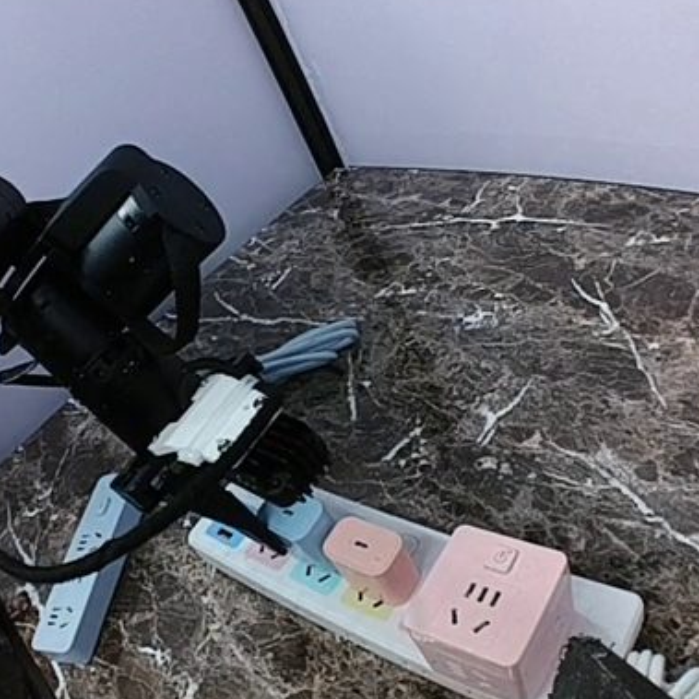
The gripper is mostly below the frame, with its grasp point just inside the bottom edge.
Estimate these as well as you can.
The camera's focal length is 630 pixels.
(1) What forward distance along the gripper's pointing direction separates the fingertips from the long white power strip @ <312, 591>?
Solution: Estimated 20.7 cm.
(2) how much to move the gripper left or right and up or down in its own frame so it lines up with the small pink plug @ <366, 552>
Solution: To center the small pink plug @ <366, 552> on the tool axis, the gripper moves 3.9 cm to the right and 14.1 cm down.
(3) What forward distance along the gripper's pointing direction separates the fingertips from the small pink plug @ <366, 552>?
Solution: Estimated 18.5 cm.
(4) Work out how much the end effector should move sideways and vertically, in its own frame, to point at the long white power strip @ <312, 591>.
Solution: You'd move 1.3 cm to the right and 19.4 cm down.
